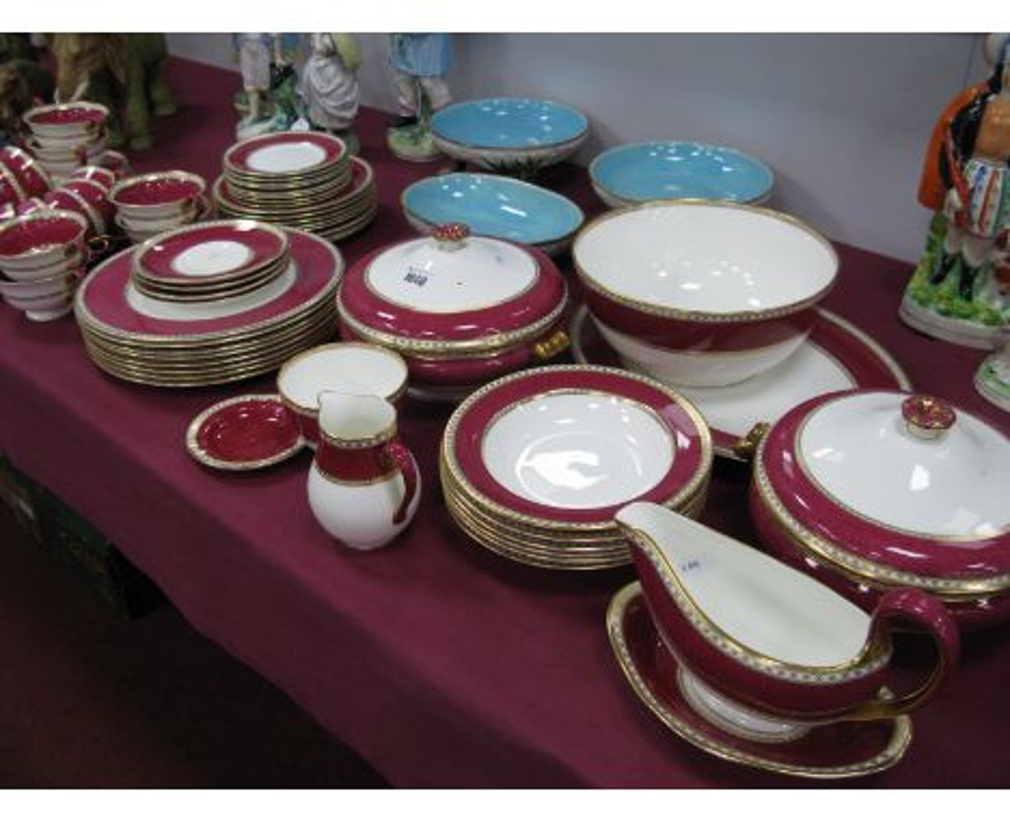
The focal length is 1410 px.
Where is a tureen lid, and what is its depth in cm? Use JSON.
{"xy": [452, 292], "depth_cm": 118.2}
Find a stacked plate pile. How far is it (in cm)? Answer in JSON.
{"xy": [570, 462], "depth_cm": 109.6}
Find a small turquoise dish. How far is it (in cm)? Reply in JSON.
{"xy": [678, 173], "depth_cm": 152.1}
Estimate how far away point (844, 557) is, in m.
0.962
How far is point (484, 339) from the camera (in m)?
1.149
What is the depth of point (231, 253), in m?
1.323
